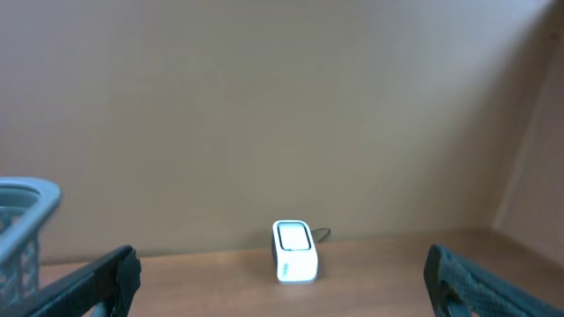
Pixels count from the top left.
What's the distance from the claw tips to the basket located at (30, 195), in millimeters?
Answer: 354mm
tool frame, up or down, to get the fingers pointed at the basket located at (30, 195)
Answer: down
